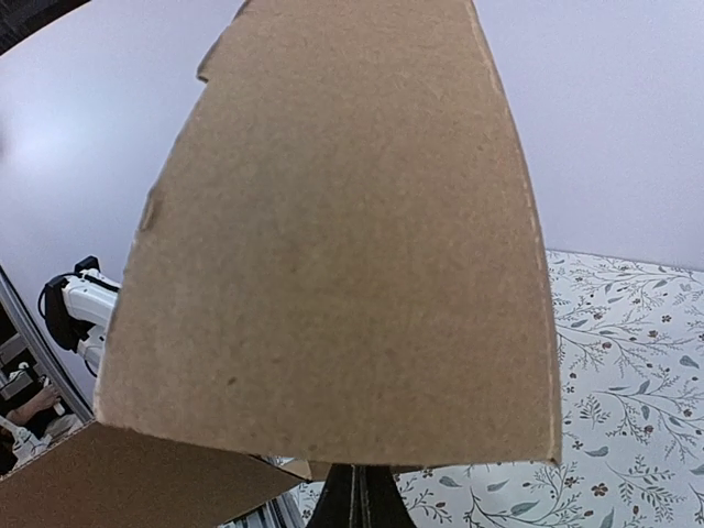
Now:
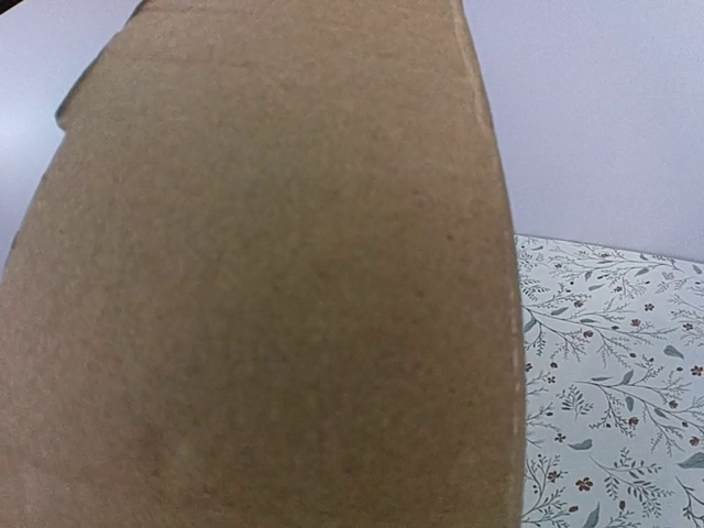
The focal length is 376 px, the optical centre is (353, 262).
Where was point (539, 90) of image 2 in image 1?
[559, 107]
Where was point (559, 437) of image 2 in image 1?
[576, 444]
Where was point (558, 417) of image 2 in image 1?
[576, 425]
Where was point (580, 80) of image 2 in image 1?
[597, 97]
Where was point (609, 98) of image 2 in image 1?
[626, 113]
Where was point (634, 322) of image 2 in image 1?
[651, 334]
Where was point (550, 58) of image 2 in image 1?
[568, 76]
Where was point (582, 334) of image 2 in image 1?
[601, 346]
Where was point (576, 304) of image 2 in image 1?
[596, 316]
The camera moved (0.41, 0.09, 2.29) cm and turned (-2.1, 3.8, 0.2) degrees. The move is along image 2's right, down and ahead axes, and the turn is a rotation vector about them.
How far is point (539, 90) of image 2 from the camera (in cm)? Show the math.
Match in image 1: (559, 107)
Lens distortion: too large to triangulate
Estimated depth ≈ 55.9 cm
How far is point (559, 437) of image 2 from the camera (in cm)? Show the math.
Match in image 1: (576, 444)
Lens distortion: too large to triangulate
Estimated depth ≈ 34.4 cm
